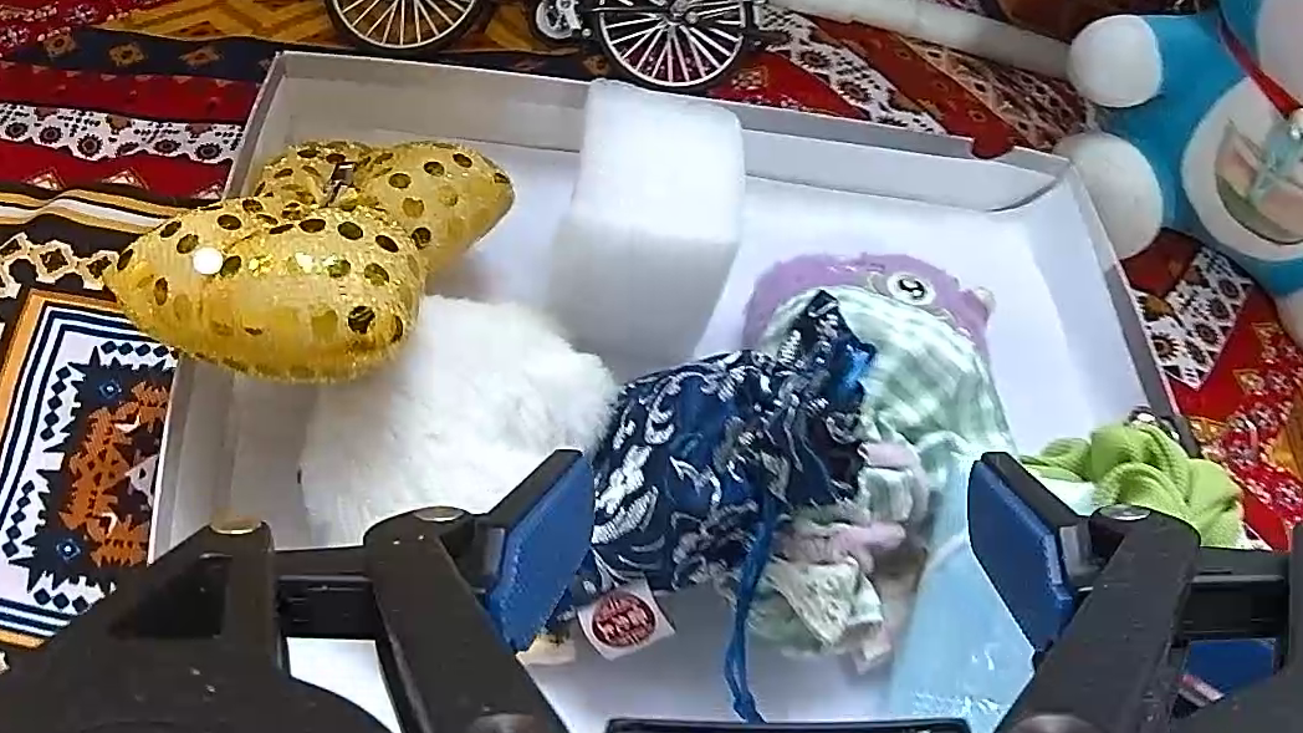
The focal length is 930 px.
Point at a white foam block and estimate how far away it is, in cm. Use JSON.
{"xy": [650, 207], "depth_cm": 24.1}
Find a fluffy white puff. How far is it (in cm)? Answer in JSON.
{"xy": [456, 418], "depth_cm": 20.2}
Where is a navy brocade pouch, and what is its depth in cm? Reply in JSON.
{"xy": [734, 446], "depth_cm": 19.7}
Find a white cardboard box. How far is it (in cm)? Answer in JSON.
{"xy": [259, 456], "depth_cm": 21.4}
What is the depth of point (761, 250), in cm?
32.2
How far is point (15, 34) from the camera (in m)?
0.262
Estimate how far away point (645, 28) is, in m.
0.365
